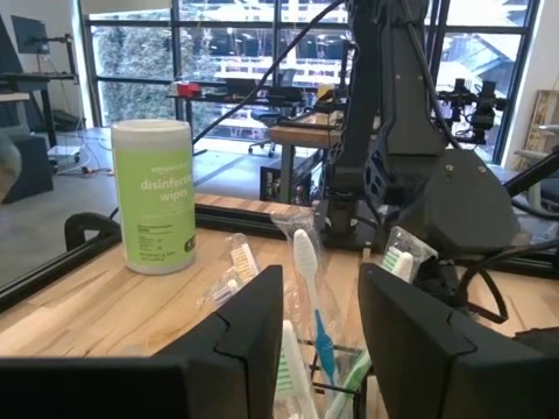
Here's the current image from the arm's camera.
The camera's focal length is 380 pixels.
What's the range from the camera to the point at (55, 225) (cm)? Depth: 283.1 centimeters.
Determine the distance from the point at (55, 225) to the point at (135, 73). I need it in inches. Best guess: 109.6 inches.
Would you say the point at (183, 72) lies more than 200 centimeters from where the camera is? yep
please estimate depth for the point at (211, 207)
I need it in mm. 782 millimeters from the camera.
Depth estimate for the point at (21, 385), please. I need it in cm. Maybe 3.6 centimeters.
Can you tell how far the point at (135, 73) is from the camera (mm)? Roughly 4894 millimeters.
